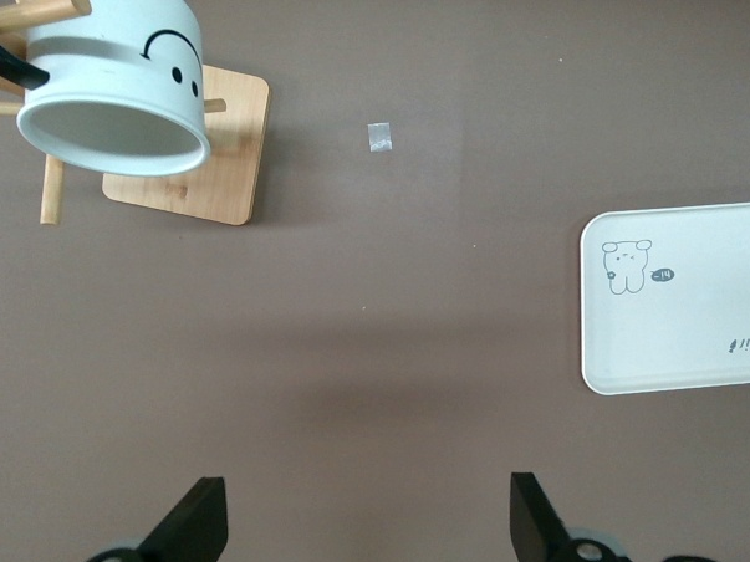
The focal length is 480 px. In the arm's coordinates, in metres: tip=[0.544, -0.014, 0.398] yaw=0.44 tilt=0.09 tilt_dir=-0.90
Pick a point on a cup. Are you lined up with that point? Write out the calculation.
Cup: at (118, 75)
Where the gripper would land: (385, 296)
Gap right in the picture ≈ -0.127 m
Gap up in the picture ≈ 0.164 m
Picture right, in the arm's axes = (cos(yaw), sin(yaw)) = (cos(0.44), sin(0.44)) = (0.905, 0.426)
Picture up, in the arm's axes = (-sin(yaw), cos(yaw)) = (-0.426, 0.905)
Move = gap right * picture right + gap up * picture up = -0.127 * (0.905, 0.426) + 0.164 * (-0.426, 0.905) = (-0.185, 0.094) m
Goal = tip + move = (0.544, -0.014) + (-0.185, 0.094) = (0.359, 0.080) m
Length of the move = sqrt((-0.185)^2 + 0.094^2) = 0.208 m
Lined up (within 0.02 m)? 0.208 >= 0.02, so no
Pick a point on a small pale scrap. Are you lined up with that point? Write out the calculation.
Small pale scrap: at (382, 138)
Where the gripper would land: (385, 296)
Gap right in the picture ≈ 0.000 m
Gap up in the picture ≈ 0.177 m
Picture right, in the arm's axes = (cos(yaw), sin(yaw)) = (cos(0.44), sin(0.44)) = (0.905, 0.426)
Picture up, in the arm's axes = (-sin(yaw), cos(yaw)) = (-0.426, 0.905)
Move = gap right * picture right + gap up * picture up = 0.000 * (0.905, 0.426) + 0.177 * (-0.426, 0.905) = (-0.075, 0.160) m
Goal = tip + move = (0.544, -0.014) + (-0.075, 0.160) = (0.469, 0.146) m
Length of the move = sqrt((-0.075)^2 + 0.160^2) = 0.177 m
Lined up (within 0.02 m)? 0.177 >= 0.02, so no
